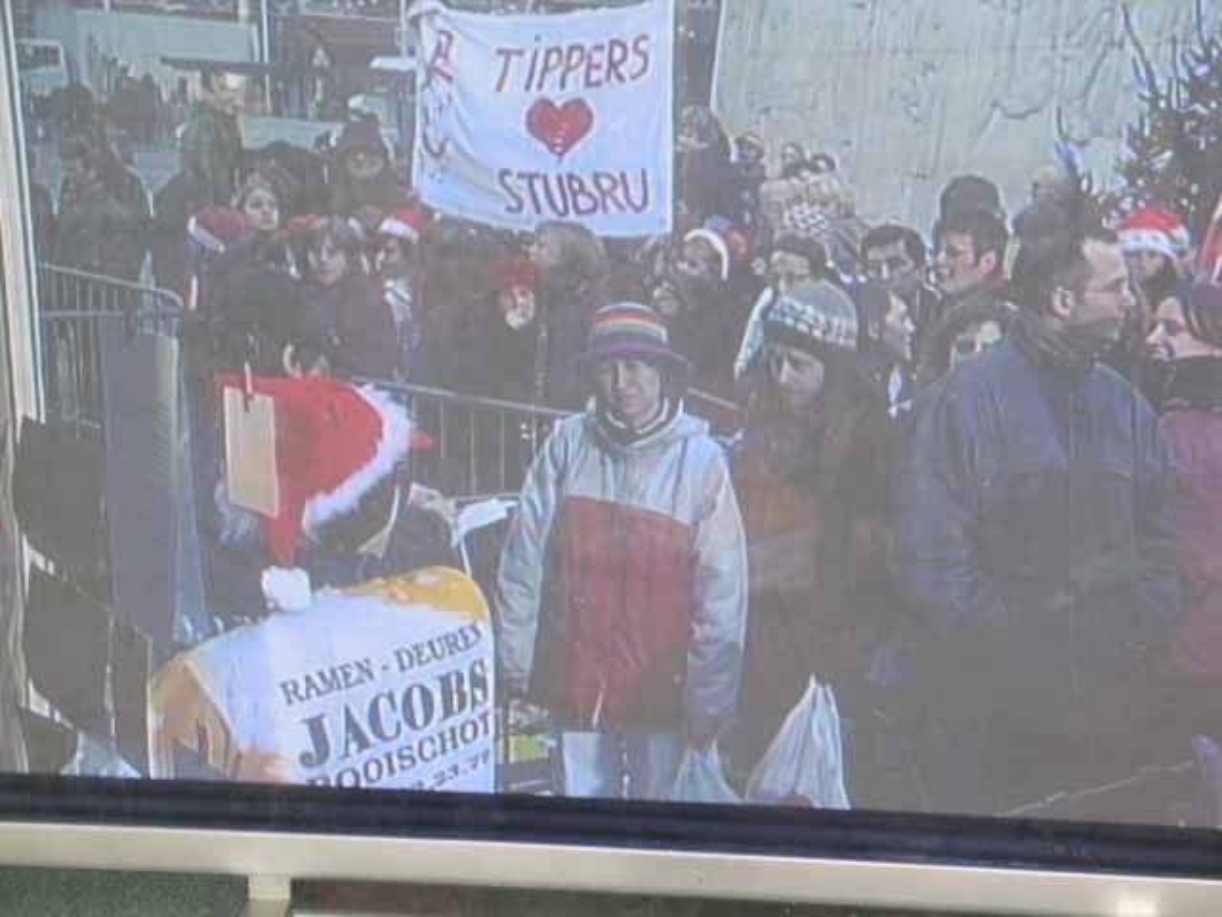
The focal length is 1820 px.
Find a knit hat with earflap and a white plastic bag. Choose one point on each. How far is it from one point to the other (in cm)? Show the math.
Knit hat with earflap: pixel (814, 319), depth: about 416.9 cm
White plastic bag: pixel (804, 757), depth: about 434.9 cm
Offset in the image plane: about 103.3 cm
Depth offset = 434.9 - 416.9 = 18.0 cm
Distance = sqrt(offset in the image plane^2 + depth offset^2) = sqrt(103.3^2 + 18.0^2) = 104.9 cm
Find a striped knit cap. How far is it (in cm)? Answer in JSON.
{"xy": [631, 337], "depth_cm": 420.7}
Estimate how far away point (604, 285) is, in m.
4.18
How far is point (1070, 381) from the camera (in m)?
4.15
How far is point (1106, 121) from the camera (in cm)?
403.8
